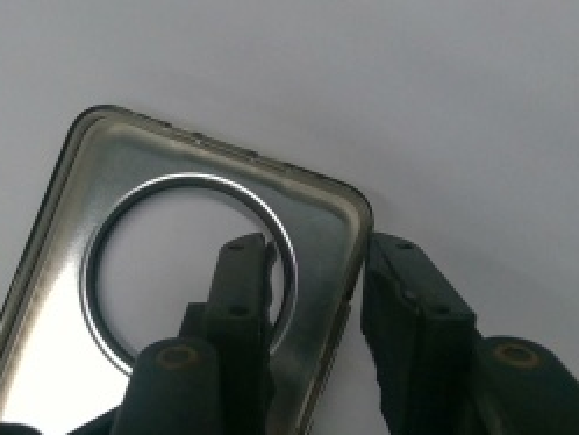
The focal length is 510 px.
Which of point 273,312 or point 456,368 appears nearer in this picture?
point 456,368

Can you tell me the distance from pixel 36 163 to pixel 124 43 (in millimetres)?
42

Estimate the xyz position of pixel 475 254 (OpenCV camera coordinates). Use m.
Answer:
(0.050, 0.010, 0.137)

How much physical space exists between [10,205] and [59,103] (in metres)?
0.031

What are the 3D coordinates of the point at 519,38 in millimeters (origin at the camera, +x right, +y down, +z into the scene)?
(65, -51, 148)

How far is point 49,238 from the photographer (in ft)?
0.439

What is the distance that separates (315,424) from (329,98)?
0.088 metres

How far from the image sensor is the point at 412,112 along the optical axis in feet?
0.470

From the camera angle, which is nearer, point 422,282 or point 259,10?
point 422,282

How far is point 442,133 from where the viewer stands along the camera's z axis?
143 mm

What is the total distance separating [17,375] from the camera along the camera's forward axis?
0.421 ft

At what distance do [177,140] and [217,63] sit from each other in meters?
0.025

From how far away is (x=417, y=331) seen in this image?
2.91 inches

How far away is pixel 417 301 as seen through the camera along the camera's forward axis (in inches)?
3.04

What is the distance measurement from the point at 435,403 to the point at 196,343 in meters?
0.037

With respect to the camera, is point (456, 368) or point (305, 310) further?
point (305, 310)

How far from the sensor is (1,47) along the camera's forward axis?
14.2cm

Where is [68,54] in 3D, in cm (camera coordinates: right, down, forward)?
(-6.3, -4.6, 14.3)

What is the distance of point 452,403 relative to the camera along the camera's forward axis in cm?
7.5

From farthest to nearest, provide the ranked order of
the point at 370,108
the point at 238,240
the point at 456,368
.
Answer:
the point at 370,108 → the point at 238,240 → the point at 456,368

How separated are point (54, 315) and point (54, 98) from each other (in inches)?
2.36

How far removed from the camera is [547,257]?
0.138 meters

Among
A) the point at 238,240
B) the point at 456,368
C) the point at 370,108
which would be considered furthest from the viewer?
the point at 370,108
